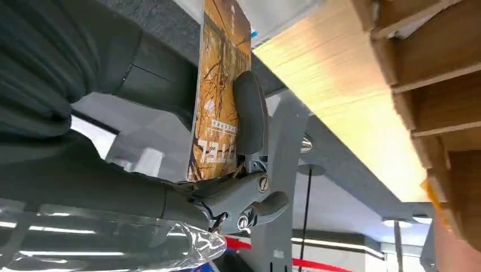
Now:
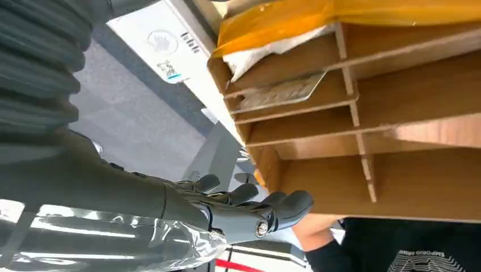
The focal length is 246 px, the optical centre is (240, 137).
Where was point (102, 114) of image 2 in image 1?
[160, 121]
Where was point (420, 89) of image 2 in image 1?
out of view
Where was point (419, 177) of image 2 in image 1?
out of view
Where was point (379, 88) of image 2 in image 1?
out of view
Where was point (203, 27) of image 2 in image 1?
out of view
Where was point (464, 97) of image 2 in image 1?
out of view
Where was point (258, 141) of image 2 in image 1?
[449, 123]
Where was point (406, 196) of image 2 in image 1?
out of view
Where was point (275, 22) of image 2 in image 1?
out of view
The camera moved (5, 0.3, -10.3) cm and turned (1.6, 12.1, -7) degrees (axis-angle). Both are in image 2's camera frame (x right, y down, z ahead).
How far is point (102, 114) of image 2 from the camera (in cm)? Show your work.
Same point in image 1: (160, 121)
Lens distortion: small
With the camera's turn undone = (160, 121) rotated by (-1.6, -12.1, 7) degrees = (100, 113)
Parallax in x = 100 - 102 = -2 px, too small to triangulate
Depth by eye ~ 208.6 cm
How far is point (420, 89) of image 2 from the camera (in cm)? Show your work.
Same point in image 1: out of view, so can't triangulate
Depth by eye ~ 17.0 cm
